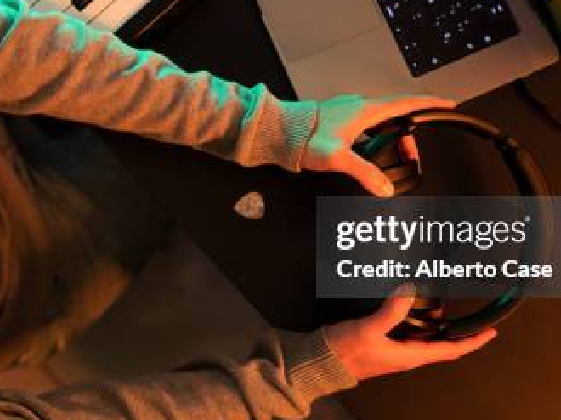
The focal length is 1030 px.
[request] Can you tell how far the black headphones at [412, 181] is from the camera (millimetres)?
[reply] about 936 mm
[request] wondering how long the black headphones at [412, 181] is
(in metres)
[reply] about 0.197 m
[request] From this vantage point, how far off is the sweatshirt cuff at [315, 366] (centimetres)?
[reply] about 92.0 cm
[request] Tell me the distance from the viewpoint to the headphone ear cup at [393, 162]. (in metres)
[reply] about 0.935 m
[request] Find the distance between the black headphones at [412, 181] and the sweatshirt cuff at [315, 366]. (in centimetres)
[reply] about 18.8 cm
